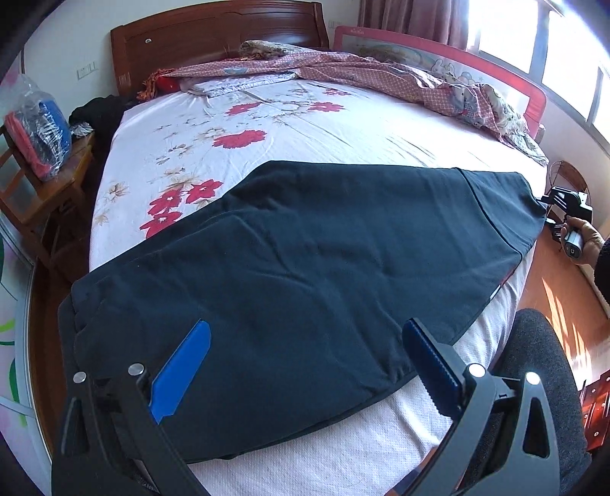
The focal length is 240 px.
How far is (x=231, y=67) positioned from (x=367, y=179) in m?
1.101

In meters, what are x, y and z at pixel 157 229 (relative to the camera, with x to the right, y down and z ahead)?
(-0.179, -0.033, 0.245)

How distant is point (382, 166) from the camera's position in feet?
0.983

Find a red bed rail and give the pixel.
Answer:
[496,69]

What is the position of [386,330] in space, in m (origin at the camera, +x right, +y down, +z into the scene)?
(0.065, 0.058, 0.172)

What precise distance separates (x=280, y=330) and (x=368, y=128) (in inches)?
18.62

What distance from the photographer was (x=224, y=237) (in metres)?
0.211

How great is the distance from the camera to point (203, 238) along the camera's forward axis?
206 millimetres

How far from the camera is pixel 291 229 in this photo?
234 mm

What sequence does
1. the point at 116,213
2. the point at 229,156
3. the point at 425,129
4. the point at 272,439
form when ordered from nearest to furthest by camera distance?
1. the point at 272,439
2. the point at 116,213
3. the point at 229,156
4. the point at 425,129

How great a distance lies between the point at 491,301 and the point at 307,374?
0.227 meters

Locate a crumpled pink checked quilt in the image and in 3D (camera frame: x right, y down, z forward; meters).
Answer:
(400,76), at (0.381, -0.711, 0.669)

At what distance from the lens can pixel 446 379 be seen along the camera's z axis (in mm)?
64

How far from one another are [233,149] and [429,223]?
1.087 ft

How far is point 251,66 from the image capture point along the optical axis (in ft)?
2.792

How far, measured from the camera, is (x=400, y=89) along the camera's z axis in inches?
26.69

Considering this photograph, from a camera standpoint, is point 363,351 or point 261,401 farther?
point 363,351

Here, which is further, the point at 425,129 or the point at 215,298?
the point at 425,129

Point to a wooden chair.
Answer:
[42, 183]

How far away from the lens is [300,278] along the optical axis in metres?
0.198
